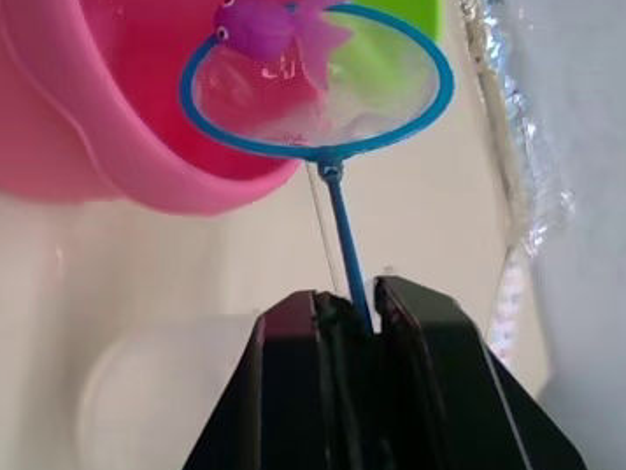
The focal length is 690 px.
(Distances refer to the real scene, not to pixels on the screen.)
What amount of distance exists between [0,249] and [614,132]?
55.2 cm

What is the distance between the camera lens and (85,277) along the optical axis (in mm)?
261

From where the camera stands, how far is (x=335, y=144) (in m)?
0.17

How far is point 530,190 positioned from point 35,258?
54.1cm

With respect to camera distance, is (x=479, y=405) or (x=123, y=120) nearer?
(x=479, y=405)

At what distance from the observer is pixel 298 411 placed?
0.06 metres

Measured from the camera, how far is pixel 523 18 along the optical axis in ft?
1.99

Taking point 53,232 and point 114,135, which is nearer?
point 114,135

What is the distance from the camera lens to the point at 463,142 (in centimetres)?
57.6

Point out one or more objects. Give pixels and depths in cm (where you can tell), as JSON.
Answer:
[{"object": "pink fish", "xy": [274, 23], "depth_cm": 18.9}, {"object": "small blue-rimmed hoop net", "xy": [316, 86]}]

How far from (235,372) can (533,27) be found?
0.61 metres

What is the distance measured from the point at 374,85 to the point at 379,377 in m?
0.13

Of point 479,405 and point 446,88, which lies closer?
point 479,405

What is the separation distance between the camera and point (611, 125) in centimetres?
62.1

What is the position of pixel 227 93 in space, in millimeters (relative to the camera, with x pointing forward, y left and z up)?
(181, 23, 37)

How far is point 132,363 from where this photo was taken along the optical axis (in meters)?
0.27

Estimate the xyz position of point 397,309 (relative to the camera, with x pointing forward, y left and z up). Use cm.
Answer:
(7.8, -1.0, -0.8)

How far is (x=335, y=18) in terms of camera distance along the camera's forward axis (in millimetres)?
196
